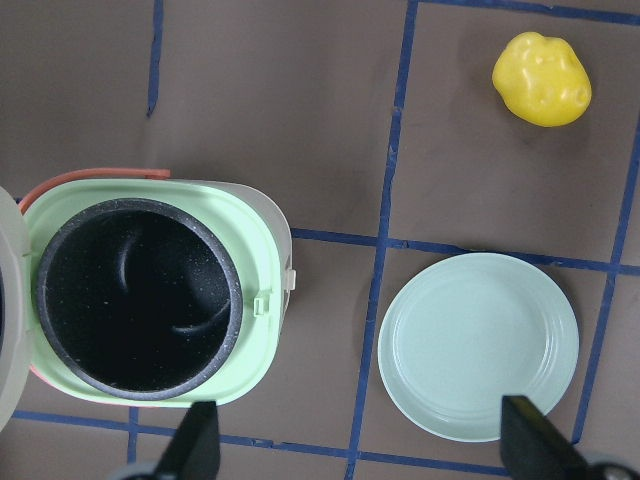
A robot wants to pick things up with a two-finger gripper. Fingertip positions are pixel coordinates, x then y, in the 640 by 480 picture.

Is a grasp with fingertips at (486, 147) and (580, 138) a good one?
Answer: No

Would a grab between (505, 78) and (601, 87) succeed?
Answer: No

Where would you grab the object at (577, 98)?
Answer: [[533, 132], [543, 34]]

